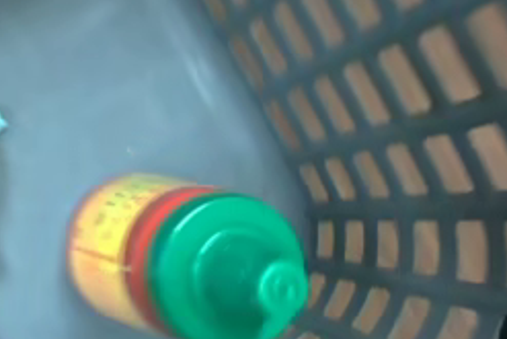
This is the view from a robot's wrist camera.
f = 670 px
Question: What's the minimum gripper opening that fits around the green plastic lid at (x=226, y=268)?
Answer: approx. 0.039 m

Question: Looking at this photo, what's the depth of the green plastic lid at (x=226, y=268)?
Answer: approx. 0.159 m

